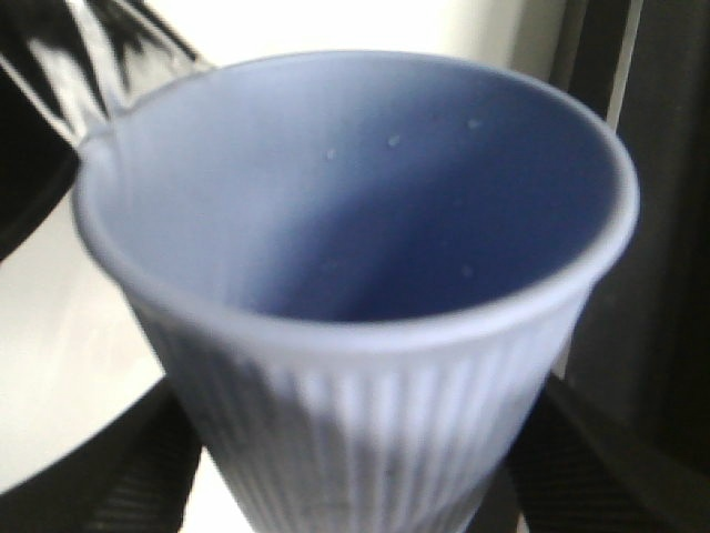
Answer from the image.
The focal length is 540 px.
| distance camera to the point at (x=630, y=515) | 68 mm |
| camera depth of the point at (x=73, y=426) | 346 mm |
| the point at (x=108, y=502) distance from viewpoint | 72 mm |
| farther from camera (the point at (x=135, y=157) vs the point at (x=334, y=223)) | the point at (x=334, y=223) |
| Distance (the point at (x=108, y=502), the point at (x=630, y=515)) | 67 mm |
| viewer distance to the point at (x=660, y=309) | 330 mm |
| the point at (x=601, y=166) distance to camera | 87 mm |
